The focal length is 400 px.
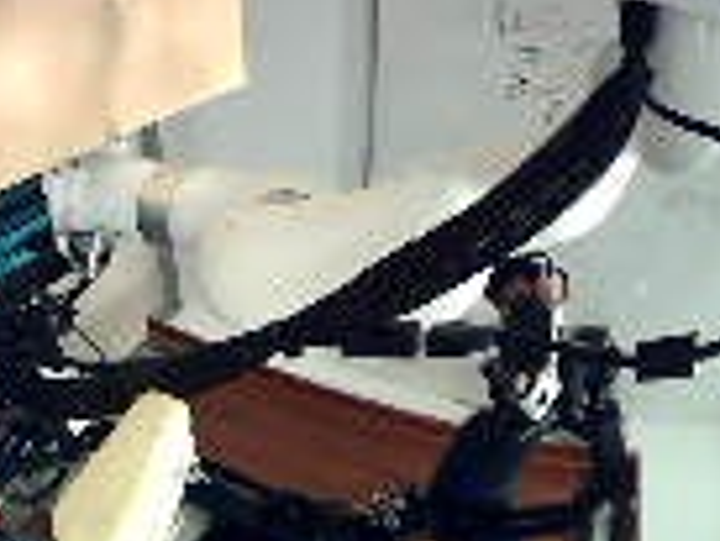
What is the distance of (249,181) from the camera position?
12.94 inches

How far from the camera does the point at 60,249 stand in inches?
14.47

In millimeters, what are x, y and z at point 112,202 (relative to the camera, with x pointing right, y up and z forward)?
(-243, 60, 344)

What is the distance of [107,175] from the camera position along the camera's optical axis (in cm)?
34.7

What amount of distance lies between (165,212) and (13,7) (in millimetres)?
238

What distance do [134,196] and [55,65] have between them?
0.512ft

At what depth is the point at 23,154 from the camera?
0.26m

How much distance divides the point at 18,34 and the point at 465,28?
991 mm

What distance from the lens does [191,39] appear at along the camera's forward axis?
465mm

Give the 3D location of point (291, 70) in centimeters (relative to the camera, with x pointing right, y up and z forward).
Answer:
(-16.9, 57.1, 106.1)

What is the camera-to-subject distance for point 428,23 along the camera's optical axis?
92.6 cm

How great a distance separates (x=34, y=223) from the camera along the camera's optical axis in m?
0.33

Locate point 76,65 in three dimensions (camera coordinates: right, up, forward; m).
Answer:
(-0.269, 0.195, 0.284)

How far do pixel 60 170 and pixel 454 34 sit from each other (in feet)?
3.15

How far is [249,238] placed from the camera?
0.850 ft

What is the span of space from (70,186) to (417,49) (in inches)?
36.24

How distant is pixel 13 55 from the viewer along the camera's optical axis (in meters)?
0.21
